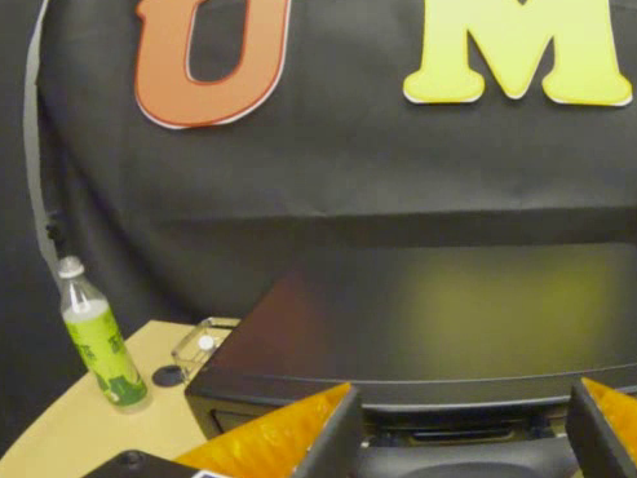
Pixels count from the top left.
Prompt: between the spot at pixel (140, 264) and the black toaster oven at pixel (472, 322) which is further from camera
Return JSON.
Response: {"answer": "spot at pixel (140, 264)"}

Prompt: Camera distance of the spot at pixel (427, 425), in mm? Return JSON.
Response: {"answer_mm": 163}

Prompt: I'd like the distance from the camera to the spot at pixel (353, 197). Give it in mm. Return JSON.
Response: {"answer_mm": 575}

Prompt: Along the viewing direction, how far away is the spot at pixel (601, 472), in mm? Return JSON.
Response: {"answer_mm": 80}

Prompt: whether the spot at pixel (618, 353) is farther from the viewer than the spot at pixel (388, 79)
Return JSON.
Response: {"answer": false}

